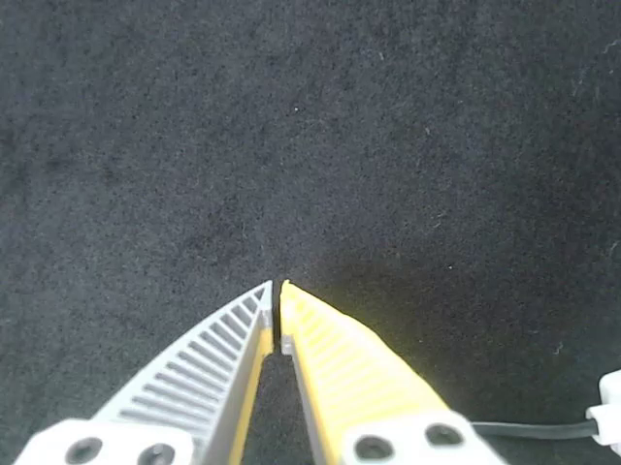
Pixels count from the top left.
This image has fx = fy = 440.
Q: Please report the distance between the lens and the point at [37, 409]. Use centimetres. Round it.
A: 16 cm
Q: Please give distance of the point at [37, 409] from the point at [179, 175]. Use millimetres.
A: 97 mm
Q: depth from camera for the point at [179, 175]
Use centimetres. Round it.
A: 15 cm
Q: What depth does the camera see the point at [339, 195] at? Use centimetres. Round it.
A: 15 cm
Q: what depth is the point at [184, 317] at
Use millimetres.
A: 154 mm
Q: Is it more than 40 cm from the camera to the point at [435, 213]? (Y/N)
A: N
